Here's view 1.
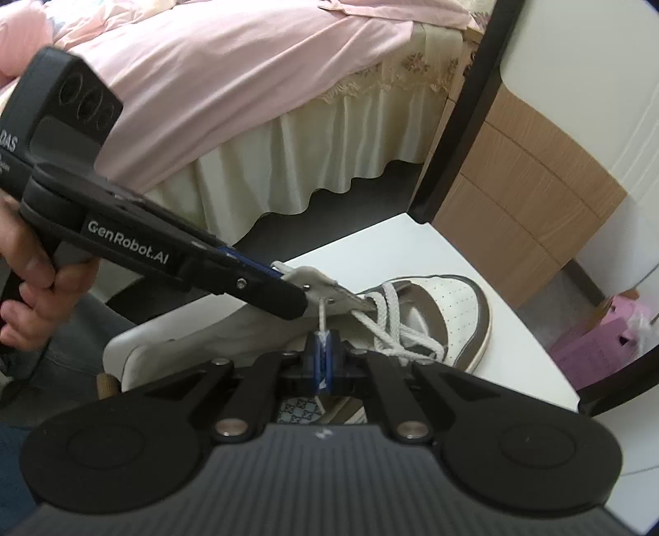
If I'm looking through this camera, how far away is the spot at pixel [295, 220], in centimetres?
84.8

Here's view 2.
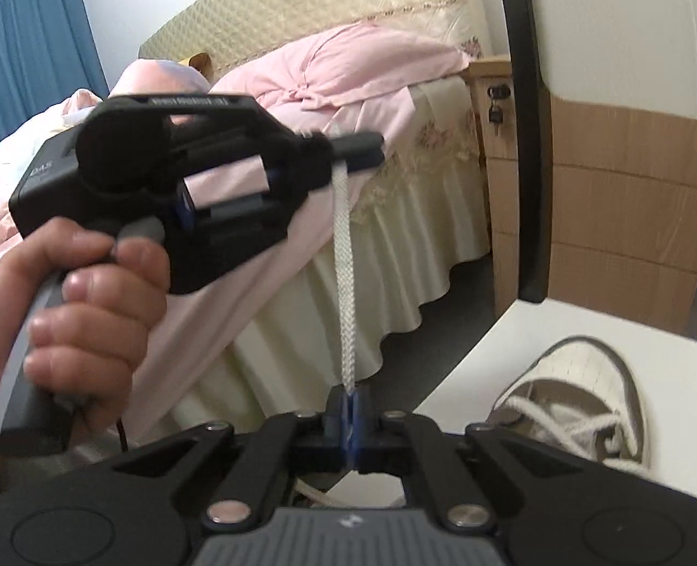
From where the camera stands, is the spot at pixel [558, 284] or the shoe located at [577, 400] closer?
shoe located at [577, 400]

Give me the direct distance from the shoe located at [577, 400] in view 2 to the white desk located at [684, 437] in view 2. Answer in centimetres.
12.1

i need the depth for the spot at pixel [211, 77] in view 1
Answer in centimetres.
35.4

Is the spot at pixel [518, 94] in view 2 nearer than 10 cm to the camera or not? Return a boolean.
False

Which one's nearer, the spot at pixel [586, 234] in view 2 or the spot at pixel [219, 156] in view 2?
spot at pixel [219, 156] in view 2

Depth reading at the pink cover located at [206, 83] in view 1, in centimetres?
35.5

